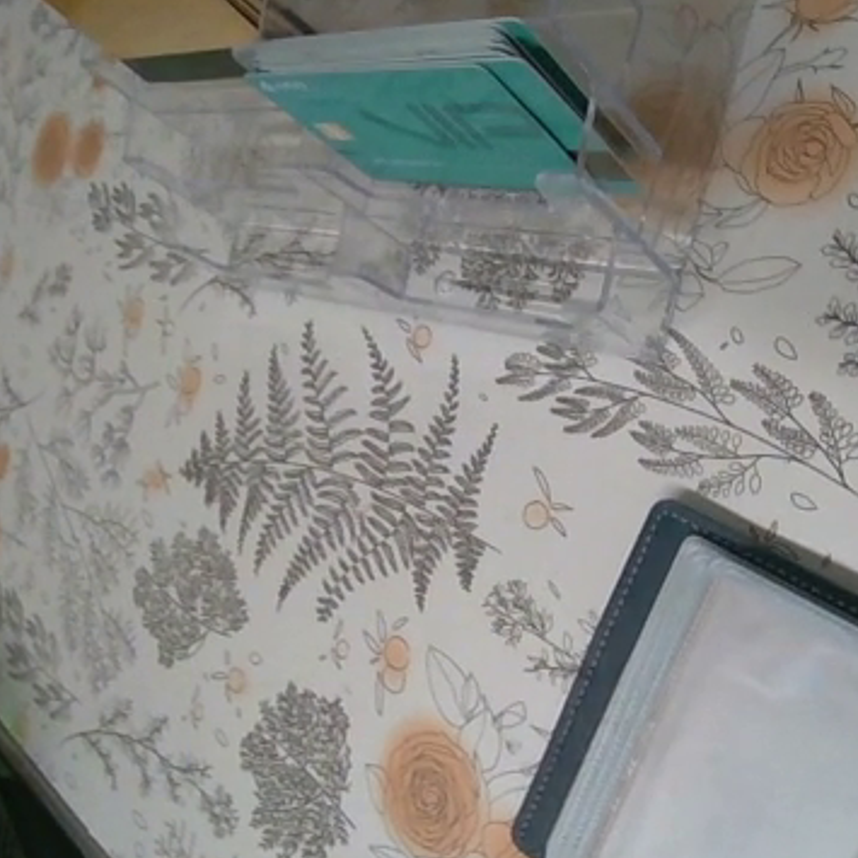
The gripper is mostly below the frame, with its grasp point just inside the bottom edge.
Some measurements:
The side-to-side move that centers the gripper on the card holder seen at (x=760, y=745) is 6 cm to the right.
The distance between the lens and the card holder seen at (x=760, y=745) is 21 cm.
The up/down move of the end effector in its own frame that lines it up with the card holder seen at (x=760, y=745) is 7 cm down.
